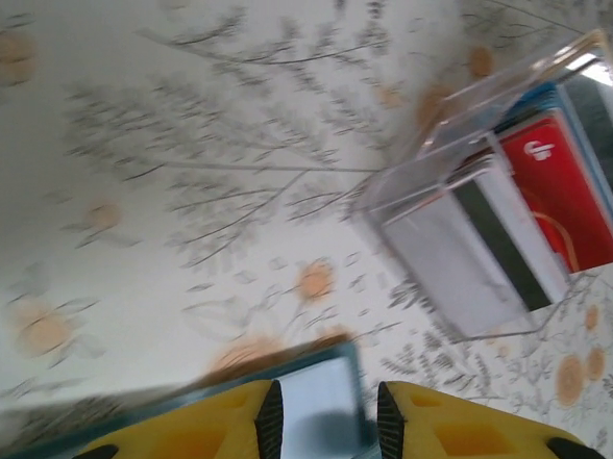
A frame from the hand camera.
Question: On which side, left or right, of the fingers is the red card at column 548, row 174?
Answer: The answer is right.

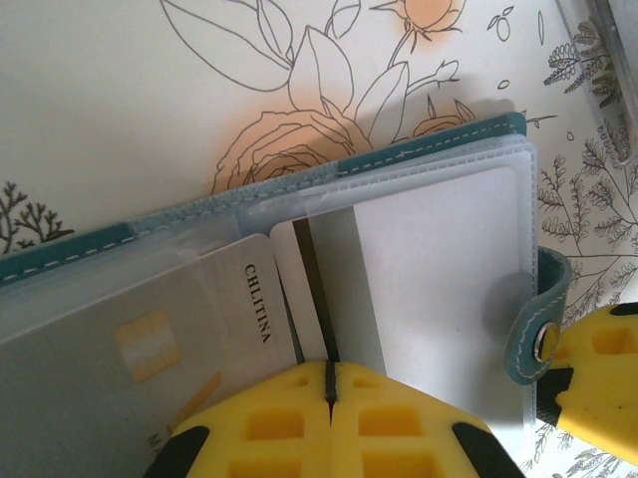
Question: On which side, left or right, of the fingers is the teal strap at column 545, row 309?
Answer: The answer is right.

